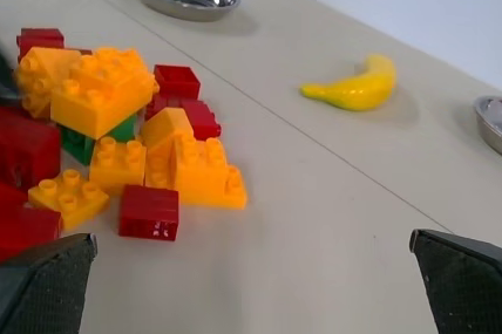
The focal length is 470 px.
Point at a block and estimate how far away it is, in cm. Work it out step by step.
Pixel: (73, 196)
Edge pixels: (45, 179), (92, 216)
Size in the image = sqrt((92 - 45)^2 + (216 - 179)^2) = 60 px
Actual size: about 3.1 cm
Distance from the camera = focal length * actual size / size in the image = 470 * 3.1 / 60 = 24.3 cm
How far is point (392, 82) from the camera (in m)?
0.468
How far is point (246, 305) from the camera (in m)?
0.237
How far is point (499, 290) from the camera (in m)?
0.072
